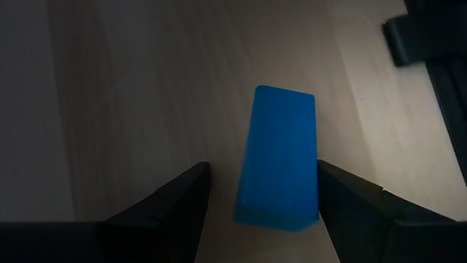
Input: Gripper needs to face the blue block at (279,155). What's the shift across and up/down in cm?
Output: right by 0.7, up by 1.7
